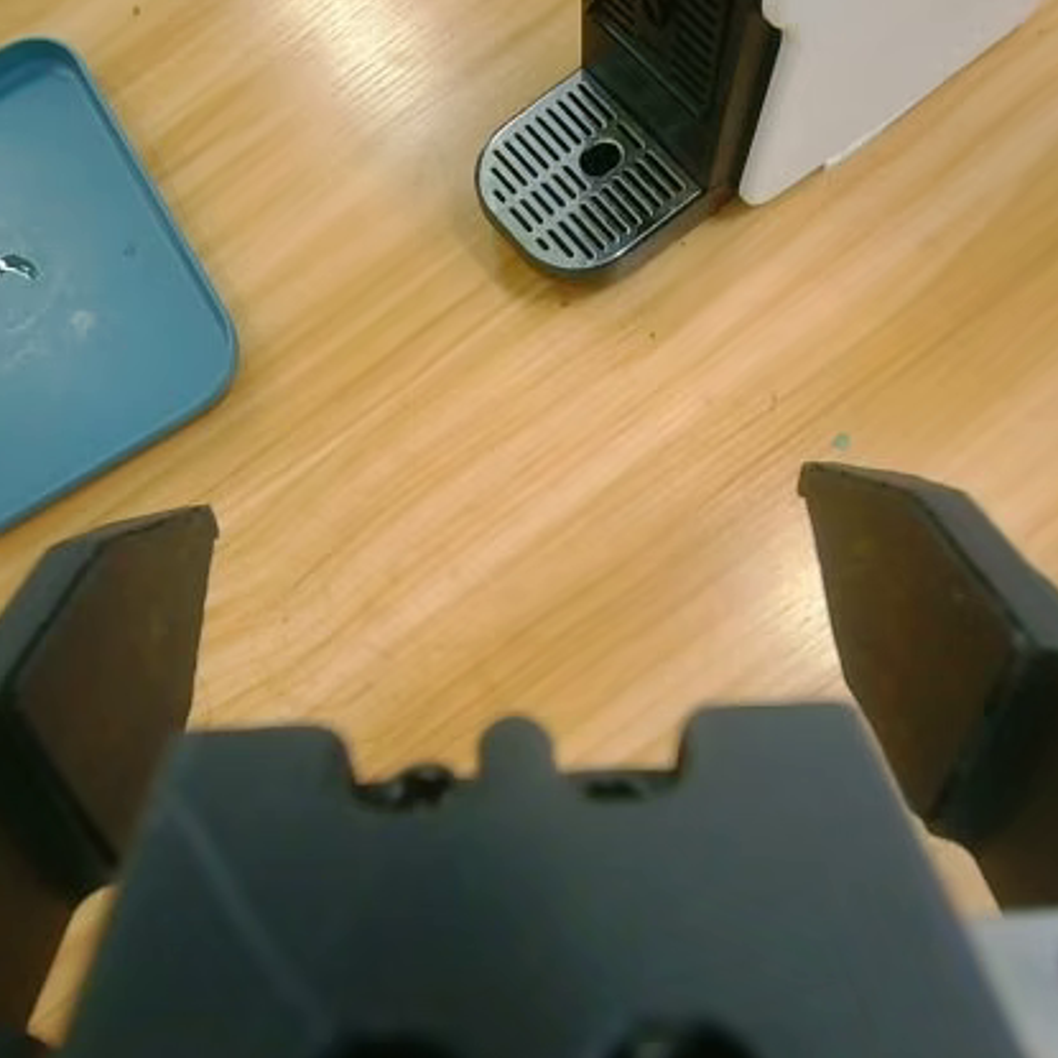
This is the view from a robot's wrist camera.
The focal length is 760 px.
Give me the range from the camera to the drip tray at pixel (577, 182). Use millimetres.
328

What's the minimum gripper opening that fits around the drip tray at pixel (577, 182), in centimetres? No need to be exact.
7

